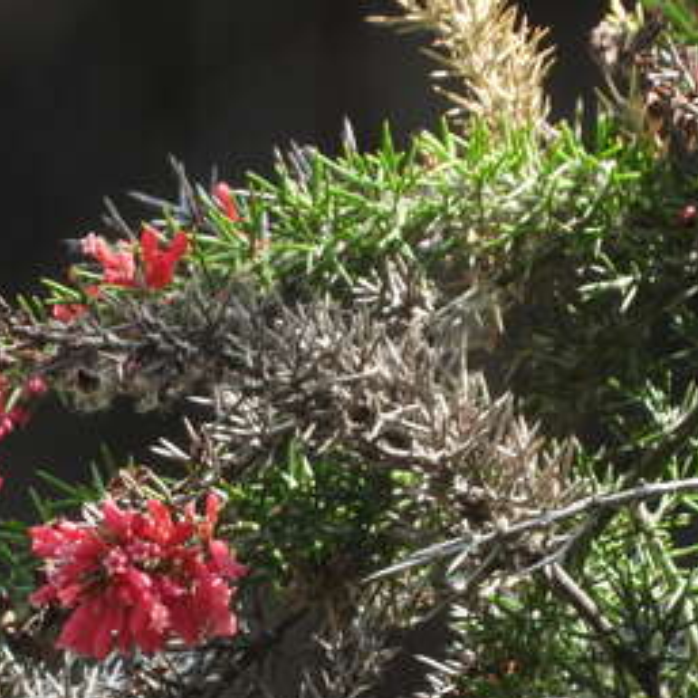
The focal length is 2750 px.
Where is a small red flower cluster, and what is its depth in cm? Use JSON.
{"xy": [137, 579], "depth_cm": 51.9}
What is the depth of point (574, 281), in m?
0.60
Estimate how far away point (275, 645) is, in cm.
57.3
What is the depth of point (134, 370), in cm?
53.1
